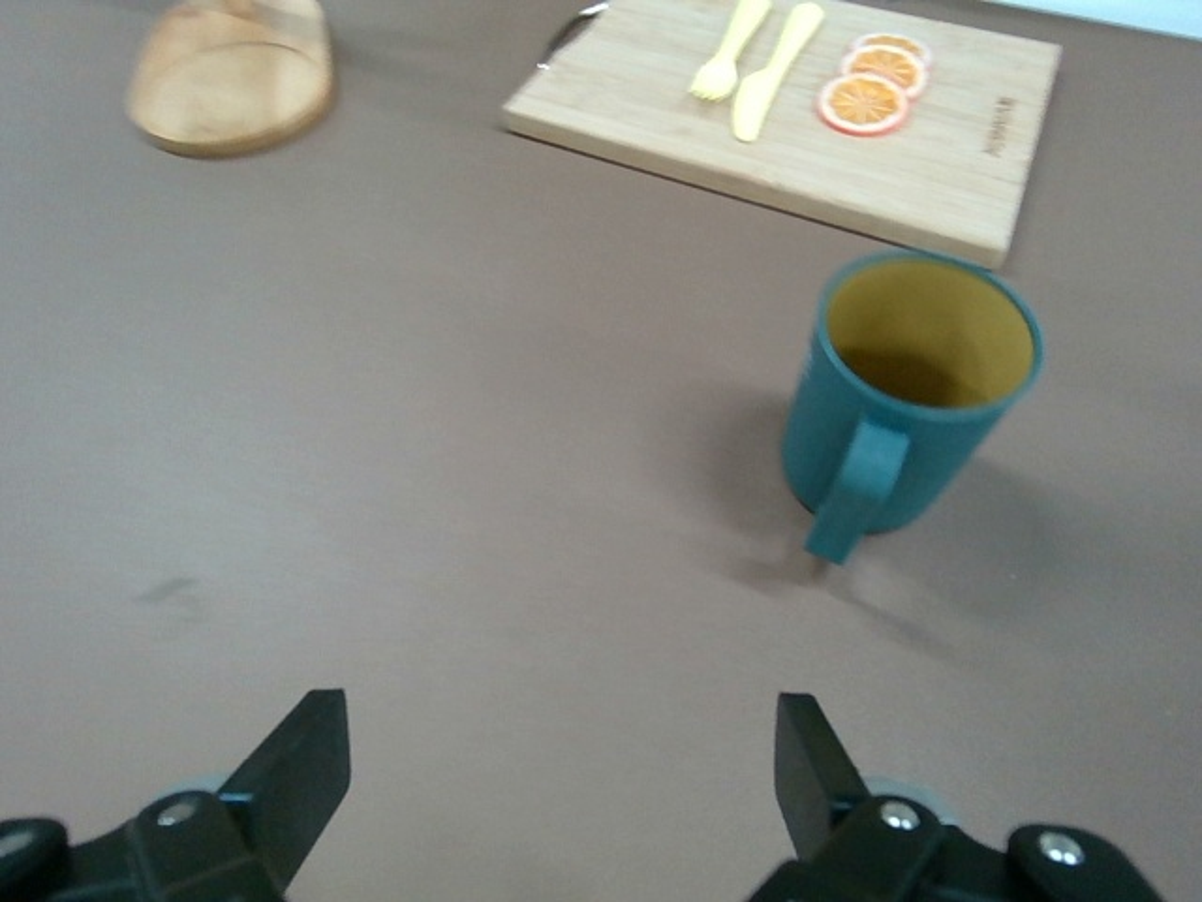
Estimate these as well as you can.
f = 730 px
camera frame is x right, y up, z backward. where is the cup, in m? (0.136, 0.048, -0.310)
